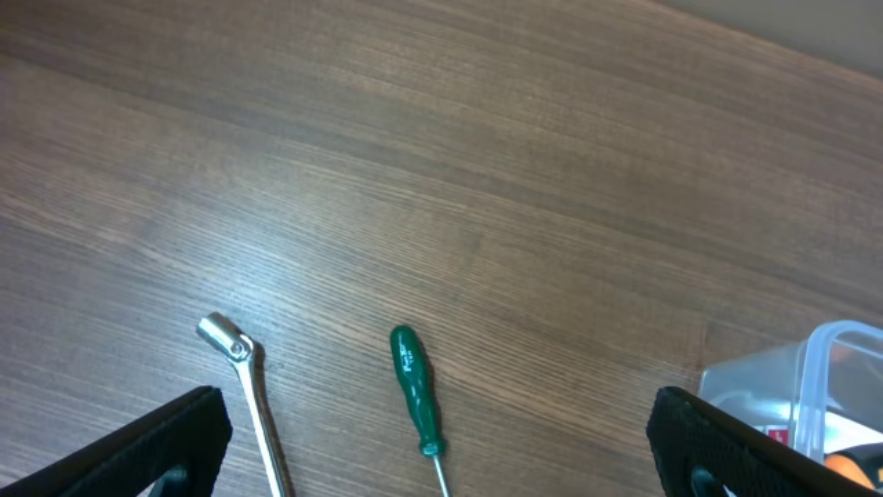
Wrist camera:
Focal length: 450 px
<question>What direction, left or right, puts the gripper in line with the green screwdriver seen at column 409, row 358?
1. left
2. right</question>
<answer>1. left</answer>
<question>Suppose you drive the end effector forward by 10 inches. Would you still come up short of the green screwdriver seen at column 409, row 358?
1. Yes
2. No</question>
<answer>2. No</answer>
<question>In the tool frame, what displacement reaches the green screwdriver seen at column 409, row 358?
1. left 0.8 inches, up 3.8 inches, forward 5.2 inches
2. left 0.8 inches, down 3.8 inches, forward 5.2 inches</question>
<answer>2. left 0.8 inches, down 3.8 inches, forward 5.2 inches</answer>
